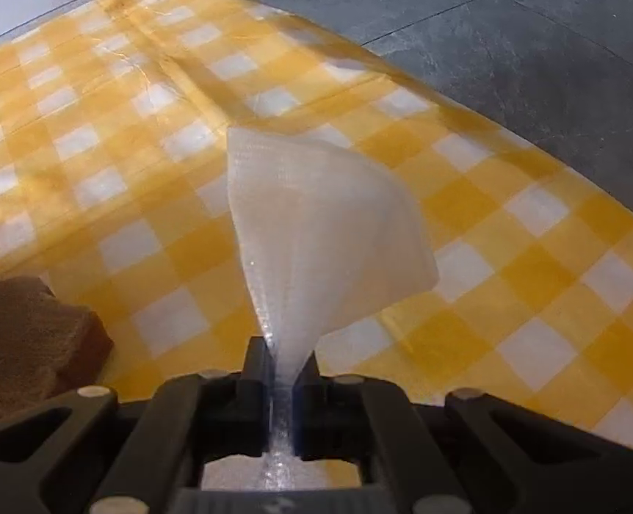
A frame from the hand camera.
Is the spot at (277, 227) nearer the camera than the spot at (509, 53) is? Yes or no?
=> yes
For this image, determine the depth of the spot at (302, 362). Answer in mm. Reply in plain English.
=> 109 millimetres or so.
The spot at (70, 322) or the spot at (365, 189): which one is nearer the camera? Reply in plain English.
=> The spot at (365, 189) is closest.
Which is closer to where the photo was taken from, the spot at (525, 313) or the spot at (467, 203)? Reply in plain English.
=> The spot at (525, 313) is closest.
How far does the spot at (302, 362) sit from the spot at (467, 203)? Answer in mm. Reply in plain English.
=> Estimated: 184 millimetres.
